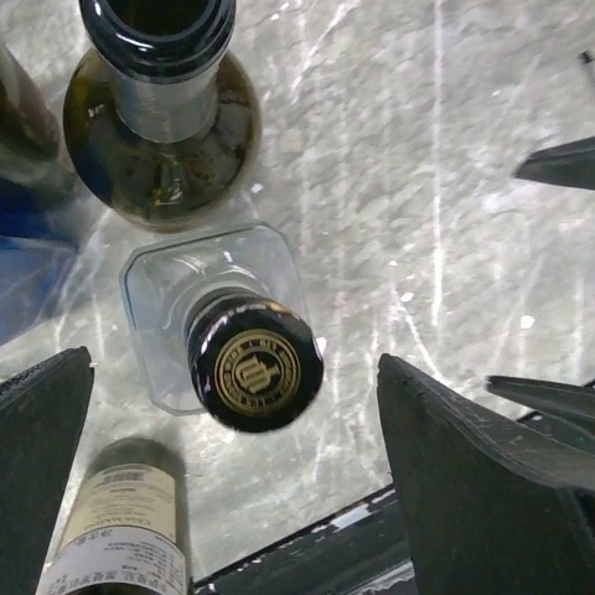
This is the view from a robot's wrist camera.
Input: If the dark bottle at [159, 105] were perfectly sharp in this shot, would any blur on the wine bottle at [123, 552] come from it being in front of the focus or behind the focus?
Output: behind the focus
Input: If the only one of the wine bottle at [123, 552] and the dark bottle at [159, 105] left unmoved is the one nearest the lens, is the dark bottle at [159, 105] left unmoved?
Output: yes
